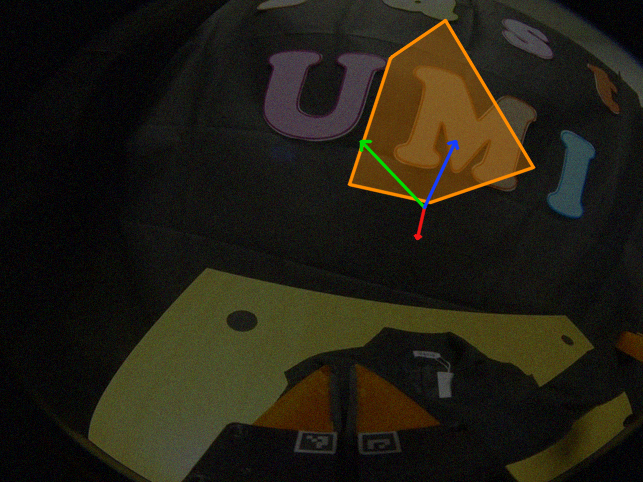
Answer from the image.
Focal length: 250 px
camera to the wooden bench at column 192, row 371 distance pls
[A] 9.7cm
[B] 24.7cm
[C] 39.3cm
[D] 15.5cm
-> B
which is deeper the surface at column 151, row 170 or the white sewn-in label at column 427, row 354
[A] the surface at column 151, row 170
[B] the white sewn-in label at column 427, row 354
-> A
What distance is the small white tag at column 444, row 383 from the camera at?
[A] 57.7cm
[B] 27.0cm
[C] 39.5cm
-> B
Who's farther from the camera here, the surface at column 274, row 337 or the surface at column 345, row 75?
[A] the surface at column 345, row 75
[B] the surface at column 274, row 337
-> A
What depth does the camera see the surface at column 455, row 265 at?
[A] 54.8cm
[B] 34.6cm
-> A
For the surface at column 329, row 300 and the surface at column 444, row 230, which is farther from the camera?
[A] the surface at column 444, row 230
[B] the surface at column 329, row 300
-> A
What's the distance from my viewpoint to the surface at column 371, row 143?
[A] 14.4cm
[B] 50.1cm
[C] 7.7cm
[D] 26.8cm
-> B
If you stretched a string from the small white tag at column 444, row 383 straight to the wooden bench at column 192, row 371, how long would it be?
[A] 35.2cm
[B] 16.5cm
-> A
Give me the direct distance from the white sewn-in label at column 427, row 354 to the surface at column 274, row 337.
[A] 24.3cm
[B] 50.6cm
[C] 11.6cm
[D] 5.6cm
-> A
